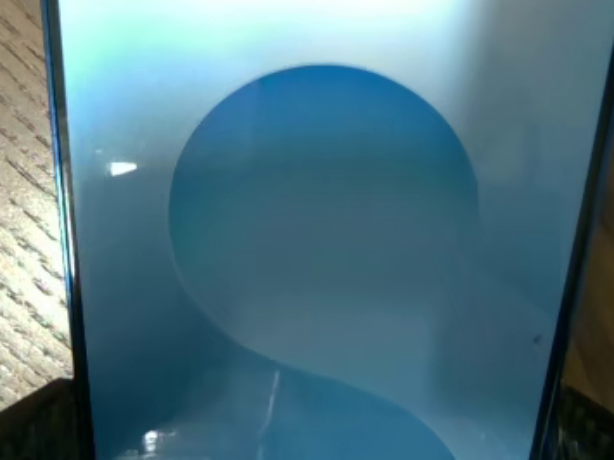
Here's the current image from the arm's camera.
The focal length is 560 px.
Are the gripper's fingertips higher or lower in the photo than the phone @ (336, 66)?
lower
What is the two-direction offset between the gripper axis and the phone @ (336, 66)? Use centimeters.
0.4 to the right, 5.7 up
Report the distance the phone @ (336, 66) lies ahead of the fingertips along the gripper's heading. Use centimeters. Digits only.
0.5
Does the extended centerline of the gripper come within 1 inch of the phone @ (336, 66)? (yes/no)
no
